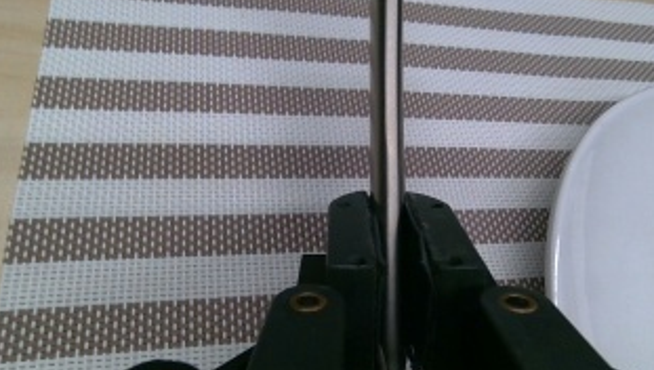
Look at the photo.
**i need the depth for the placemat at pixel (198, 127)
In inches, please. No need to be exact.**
About 5 inches from the camera.

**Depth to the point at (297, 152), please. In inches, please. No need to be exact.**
The depth is 5 inches.

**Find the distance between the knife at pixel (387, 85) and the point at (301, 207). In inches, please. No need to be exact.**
Roughly 2 inches in a straight line.

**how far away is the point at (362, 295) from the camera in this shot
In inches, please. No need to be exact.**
The depth is 3 inches.

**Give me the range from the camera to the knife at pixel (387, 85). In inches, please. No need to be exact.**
I'd say 4 inches.

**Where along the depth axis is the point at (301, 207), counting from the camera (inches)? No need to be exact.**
Roughly 5 inches from the viewpoint.

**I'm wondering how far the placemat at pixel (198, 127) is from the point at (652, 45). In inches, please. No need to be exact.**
Close to 8 inches.

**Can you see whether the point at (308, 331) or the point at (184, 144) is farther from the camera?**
Farther: the point at (184, 144)

